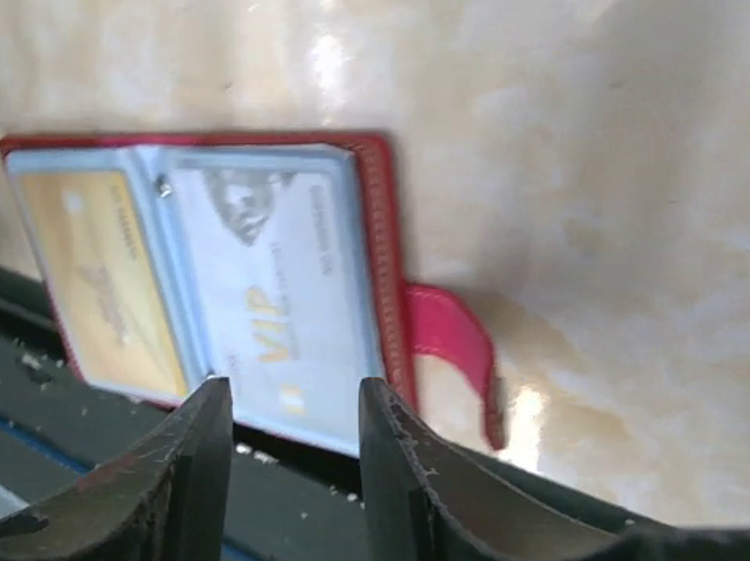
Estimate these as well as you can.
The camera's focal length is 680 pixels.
> Suppose a caption reads 'the white credit card at pixel (x=282, y=304) appears on the right side of the gold card at pixel (x=79, y=203)'. Is the caption correct?
Options: no | yes
yes
> Compared with the white credit card at pixel (x=282, y=304), does the gold card at pixel (x=79, y=203) have more room between it and the photo's top edge?
Options: yes | no
no
> Measuring each object's horizontal distance from the right edge of the image, which is closer, the white credit card at pixel (x=282, y=304) or the gold card at pixel (x=79, y=203)?
Options: the white credit card | the gold card
the white credit card
